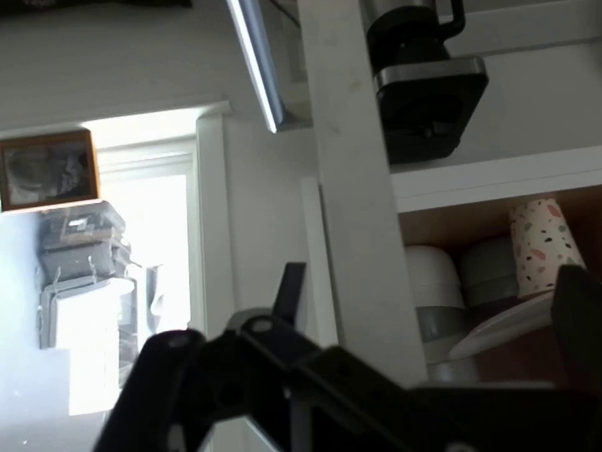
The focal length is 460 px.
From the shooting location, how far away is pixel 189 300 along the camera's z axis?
0.930m

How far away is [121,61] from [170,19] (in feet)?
0.481

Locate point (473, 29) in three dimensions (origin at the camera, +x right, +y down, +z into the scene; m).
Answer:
(0.378, -0.429, 0.977)

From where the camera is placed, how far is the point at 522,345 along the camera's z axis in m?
0.765

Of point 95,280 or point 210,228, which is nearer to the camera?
point 210,228

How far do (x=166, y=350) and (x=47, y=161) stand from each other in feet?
3.401

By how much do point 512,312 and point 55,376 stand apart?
902 millimetres

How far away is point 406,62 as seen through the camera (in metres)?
0.703

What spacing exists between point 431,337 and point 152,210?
0.663 metres

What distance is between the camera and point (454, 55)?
0.966 metres

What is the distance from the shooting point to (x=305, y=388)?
0.297 ft

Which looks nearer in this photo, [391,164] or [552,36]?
[391,164]

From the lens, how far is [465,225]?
607 mm

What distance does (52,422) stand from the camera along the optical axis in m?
0.957

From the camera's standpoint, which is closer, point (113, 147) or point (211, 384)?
point (211, 384)

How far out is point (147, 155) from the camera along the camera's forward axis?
1041 millimetres

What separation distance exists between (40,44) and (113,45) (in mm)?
166

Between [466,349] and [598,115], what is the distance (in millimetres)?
648

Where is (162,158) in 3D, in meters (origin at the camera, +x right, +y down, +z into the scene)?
(-0.300, -0.148, 1.040)

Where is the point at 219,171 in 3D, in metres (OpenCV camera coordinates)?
(-0.164, -0.112, 0.955)

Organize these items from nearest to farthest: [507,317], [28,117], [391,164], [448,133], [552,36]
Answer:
[507,317] → [448,133] → [391,164] → [552,36] → [28,117]

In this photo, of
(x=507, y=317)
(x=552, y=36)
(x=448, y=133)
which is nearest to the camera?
(x=507, y=317)

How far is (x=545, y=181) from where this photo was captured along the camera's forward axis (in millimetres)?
526
